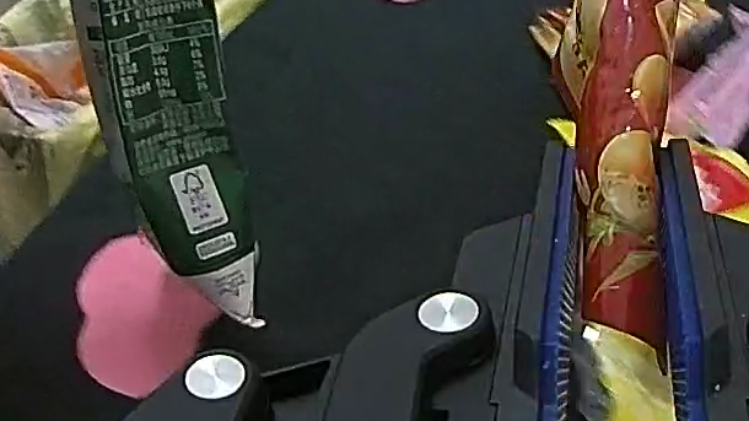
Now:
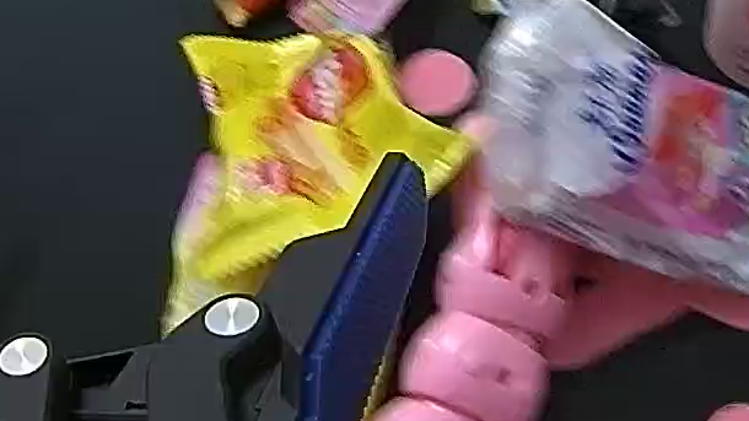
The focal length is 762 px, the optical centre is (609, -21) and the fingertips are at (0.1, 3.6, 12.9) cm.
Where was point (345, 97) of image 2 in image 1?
[725, 200]
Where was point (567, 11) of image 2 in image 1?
out of view
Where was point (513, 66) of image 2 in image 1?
out of view
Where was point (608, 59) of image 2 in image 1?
out of view
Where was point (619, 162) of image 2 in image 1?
out of view
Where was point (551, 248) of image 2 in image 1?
out of view
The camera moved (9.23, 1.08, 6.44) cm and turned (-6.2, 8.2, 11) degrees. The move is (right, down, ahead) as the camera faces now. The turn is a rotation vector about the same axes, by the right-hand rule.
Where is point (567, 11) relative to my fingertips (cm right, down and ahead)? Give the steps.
In image 1: out of view, so can't triangulate
Depth by eye ~ 18.2 cm
Right of the camera = (x - centre x) * depth / focal length = (567 - 609) * 18.2 / 762 = -1.0 cm
Down from the camera = (y - centre y) * depth / focal length = (11 - (-21)) * 18.2 / 762 = 0.8 cm
Offset = (right, down, depth) - fingertips = (-1.0, 0.8, 18.2) - (0.1, 3.6, 12.9) = (-1.1, -2.8, 5.3) cm
Between the fingers? no
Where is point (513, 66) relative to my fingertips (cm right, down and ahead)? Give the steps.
In image 1: out of view, so can't triangulate
Depth by eye ~ 17.7 cm
Right of the camera = (x - centre x) * depth / focal length = (513 - 609) * 17.7 / 762 = -2.2 cm
Down from the camera = (y - centre y) * depth / focal length = (66 - (-21)) * 17.7 / 762 = 2.0 cm
Offset = (right, down, depth) - fingertips = (-2.2, 2.0, 17.7) - (0.1, 3.6, 12.9) = (-2.3, -1.6, 4.8) cm
Between the fingers? no
